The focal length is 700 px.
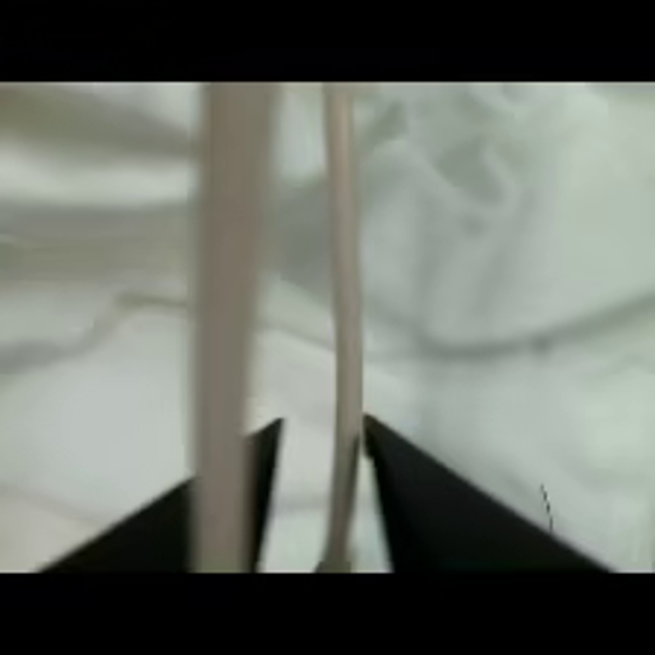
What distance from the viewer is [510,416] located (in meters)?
0.31

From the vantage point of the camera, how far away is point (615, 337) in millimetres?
322

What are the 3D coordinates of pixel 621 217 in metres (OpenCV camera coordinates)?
(0.144, -0.055, 0.320)

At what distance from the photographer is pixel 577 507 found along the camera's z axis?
31.6cm

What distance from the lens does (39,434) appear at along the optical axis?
0.28m

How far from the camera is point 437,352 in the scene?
306mm

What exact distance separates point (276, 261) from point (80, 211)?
0.08m

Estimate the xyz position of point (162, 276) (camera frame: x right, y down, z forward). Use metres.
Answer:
(-0.058, -0.025, 0.286)

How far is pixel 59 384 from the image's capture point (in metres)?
0.28

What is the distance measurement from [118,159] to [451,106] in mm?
146

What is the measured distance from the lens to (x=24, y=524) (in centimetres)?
27.5

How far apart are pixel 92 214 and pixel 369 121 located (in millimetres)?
123

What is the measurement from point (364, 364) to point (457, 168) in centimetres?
9.6

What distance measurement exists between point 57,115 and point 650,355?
0.28 m

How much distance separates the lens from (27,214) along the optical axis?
274 mm

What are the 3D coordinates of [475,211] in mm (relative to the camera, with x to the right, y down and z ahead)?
(75, -56, 310)

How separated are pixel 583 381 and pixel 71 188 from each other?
9.31 inches

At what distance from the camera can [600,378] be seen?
1.052 feet
